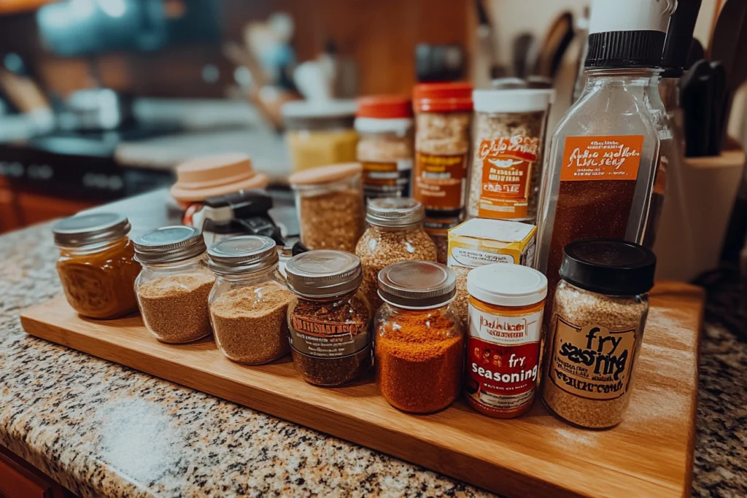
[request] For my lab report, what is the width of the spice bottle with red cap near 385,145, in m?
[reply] Around 0.049m.
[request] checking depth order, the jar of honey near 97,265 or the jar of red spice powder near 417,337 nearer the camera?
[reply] The jar of red spice powder.
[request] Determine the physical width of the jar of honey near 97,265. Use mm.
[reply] Around 61mm.
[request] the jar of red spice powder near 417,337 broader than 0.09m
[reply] Nope.
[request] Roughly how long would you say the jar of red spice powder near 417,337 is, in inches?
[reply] Around 3.6in.
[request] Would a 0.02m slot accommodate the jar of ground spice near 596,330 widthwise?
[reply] Nope.
